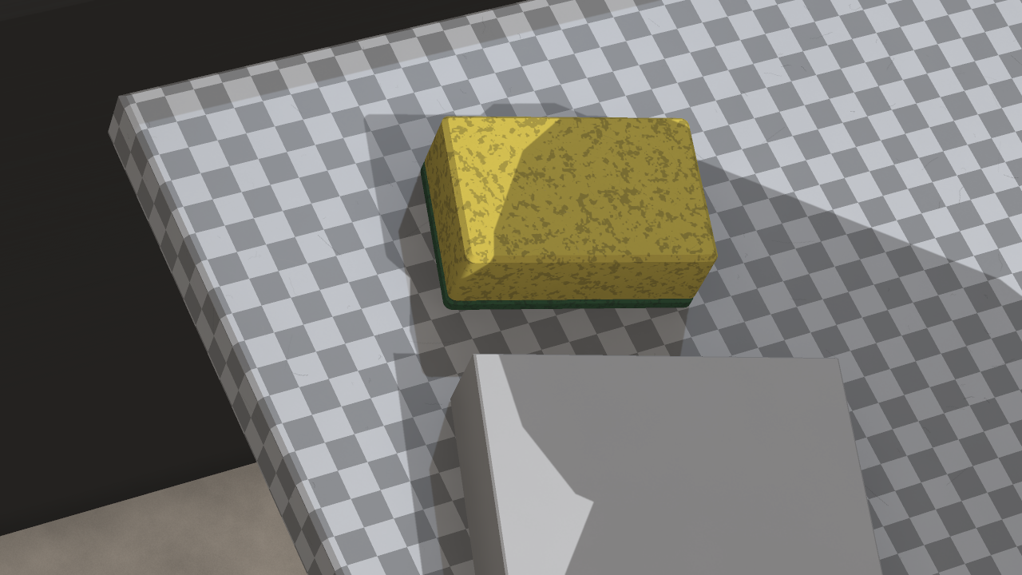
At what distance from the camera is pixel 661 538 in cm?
123.4

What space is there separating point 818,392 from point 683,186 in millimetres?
98

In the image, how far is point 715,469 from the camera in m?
1.256

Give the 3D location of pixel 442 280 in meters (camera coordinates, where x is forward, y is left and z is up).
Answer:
(1.305, 0.026, 0.003)

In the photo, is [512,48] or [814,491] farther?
[512,48]

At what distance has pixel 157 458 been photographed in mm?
2097

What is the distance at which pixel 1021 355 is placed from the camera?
136.4 centimetres

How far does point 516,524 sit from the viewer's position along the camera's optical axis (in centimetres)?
122.2

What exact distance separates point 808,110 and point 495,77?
133 millimetres

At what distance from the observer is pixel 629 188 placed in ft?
4.295

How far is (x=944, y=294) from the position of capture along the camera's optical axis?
4.494 ft

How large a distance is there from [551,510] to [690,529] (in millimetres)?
52

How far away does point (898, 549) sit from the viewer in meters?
1.302

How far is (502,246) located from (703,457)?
11.0cm

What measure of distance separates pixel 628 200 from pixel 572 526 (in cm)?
14.5

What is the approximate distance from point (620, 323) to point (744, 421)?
77 mm

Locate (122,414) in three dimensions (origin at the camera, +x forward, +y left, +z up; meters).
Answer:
(2.020, 0.229, -0.075)

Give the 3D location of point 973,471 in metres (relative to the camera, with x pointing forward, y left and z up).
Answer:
(1.329, -0.180, -0.072)

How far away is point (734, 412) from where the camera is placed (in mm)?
1270

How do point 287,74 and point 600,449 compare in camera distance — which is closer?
point 600,449
